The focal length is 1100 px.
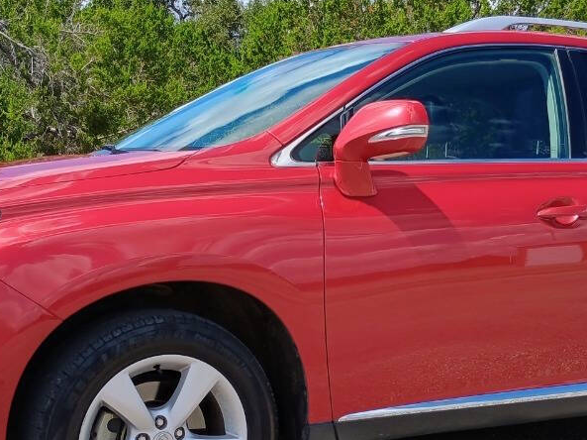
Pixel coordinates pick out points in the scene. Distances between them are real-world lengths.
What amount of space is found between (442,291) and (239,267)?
0.75 m

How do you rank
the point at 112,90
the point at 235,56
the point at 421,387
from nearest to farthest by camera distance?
the point at 421,387, the point at 112,90, the point at 235,56

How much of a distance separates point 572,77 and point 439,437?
6.04 ft

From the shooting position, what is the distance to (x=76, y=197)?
3406 millimetres

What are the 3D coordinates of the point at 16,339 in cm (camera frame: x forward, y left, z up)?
(323, 80, -35)

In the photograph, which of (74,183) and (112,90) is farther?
(112,90)

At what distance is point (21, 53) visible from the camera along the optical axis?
13878 mm

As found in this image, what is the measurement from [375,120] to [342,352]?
776 mm

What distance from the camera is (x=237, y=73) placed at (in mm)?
16675

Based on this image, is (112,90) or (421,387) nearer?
(421,387)

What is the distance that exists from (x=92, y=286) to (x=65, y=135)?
10.5 metres

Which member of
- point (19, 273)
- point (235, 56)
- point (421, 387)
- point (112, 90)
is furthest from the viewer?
point (235, 56)

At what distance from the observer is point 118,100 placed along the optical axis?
13.5 meters

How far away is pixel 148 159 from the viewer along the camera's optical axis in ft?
12.2

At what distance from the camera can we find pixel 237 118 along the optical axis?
417cm

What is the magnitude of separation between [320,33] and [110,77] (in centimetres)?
412

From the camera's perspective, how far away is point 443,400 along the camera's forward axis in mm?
3864

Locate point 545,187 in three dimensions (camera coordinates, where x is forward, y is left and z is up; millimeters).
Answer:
(4079, -940, 120)

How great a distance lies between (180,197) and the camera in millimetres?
3516

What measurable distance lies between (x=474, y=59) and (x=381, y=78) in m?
0.45

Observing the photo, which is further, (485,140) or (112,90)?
(112,90)

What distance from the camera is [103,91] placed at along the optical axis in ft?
44.5

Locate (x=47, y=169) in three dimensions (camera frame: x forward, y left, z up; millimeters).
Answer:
(3662, 802, 162)
